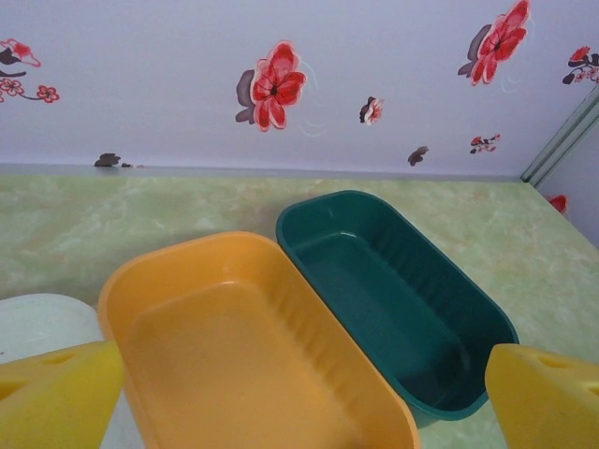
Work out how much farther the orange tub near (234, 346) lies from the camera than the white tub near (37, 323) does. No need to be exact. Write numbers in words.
seven centimetres

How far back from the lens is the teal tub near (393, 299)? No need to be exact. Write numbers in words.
forty-two centimetres

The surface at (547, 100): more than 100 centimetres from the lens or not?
no

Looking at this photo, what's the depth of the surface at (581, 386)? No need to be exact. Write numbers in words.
seven centimetres

